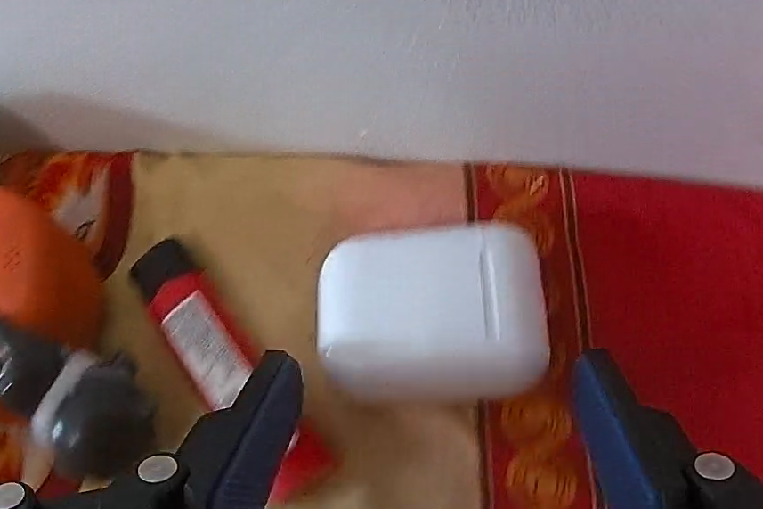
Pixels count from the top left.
Suppose the image is rotated so its left edge becomes the top edge. Would the red tube be above or below the orange pouch? Format: JSON
Answer:
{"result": "below"}
In a mirror-image copy of this picture, where would the red tube be relative to the orange pouch: left or right? Format: JSON
Answer:
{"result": "left"}
